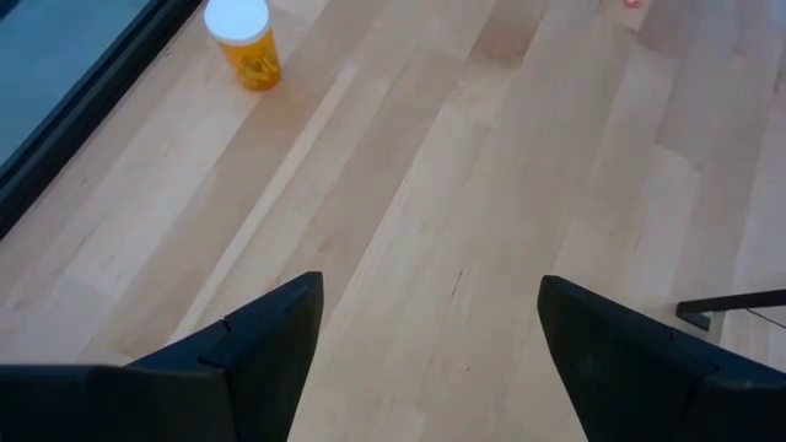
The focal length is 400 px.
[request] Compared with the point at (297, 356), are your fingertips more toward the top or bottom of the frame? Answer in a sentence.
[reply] The fingertips are closer to the top edge than the point at (297, 356).
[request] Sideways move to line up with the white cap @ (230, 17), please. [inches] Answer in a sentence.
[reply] The left-right offset of the white cap @ (230, 17) with respect to the end effector is 5.1 inches left.
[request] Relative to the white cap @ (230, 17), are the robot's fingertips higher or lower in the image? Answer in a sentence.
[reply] In the image, the robot's fingertips appear lower than the white cap @ (230, 17).
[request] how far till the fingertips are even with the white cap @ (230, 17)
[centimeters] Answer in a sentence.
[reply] In the pointing direction, the distance still to close between the jaws and the white cap @ (230, 17) is 22.1 centimeters.
